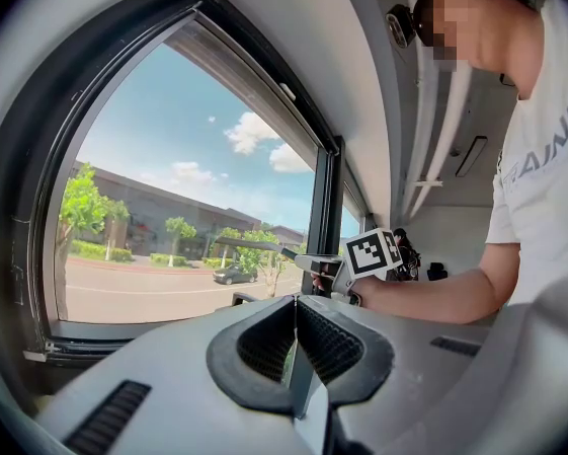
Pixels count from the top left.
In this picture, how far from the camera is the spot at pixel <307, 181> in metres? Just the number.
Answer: 0.725
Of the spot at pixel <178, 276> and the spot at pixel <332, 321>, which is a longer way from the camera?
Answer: spot at pixel <178, 276>
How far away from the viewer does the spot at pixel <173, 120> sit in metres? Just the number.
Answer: 0.262
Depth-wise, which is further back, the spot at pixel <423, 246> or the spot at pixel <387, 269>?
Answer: spot at pixel <423, 246>
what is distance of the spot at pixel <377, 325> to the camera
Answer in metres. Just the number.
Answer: 0.061
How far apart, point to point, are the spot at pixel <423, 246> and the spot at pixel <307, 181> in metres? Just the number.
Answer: 3.800
